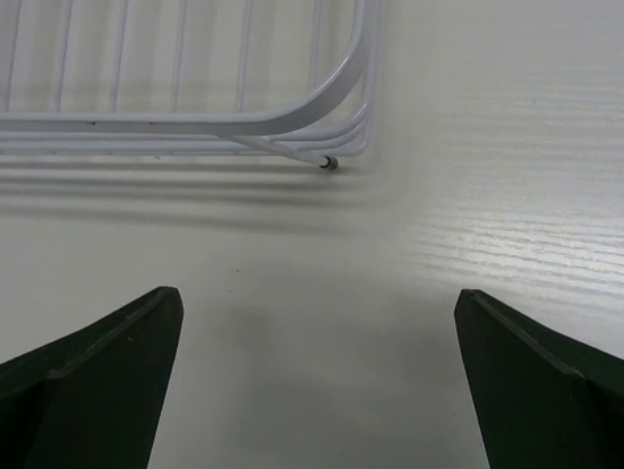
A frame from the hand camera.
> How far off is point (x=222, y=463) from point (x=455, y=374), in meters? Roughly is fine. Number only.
0.10
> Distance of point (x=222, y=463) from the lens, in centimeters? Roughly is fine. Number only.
21
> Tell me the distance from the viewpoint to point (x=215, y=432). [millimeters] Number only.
215
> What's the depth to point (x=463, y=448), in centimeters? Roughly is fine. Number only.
19
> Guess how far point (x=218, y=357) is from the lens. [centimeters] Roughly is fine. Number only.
22
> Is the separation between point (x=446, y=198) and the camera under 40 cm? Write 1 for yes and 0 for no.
1
